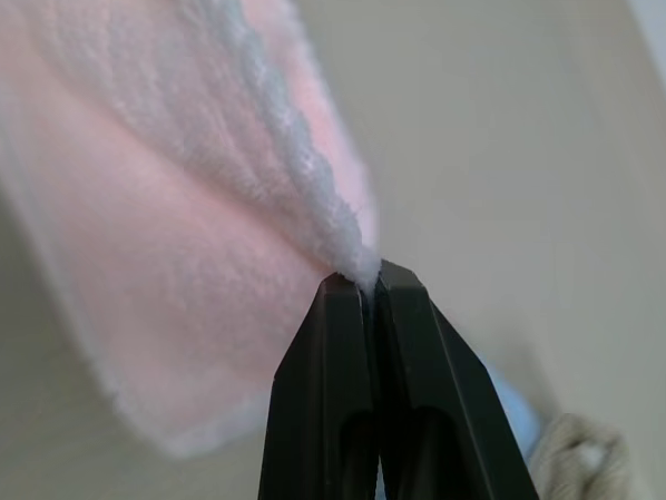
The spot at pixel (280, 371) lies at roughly seven centimetres from the camera.
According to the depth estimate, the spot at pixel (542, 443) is nineteen centimetres from the camera.
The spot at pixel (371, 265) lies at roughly eight centimetres from the camera.
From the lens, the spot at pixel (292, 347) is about seven centimetres away.
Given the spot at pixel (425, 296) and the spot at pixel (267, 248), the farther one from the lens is the spot at pixel (267, 248).
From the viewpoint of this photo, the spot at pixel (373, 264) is eight centimetres away.
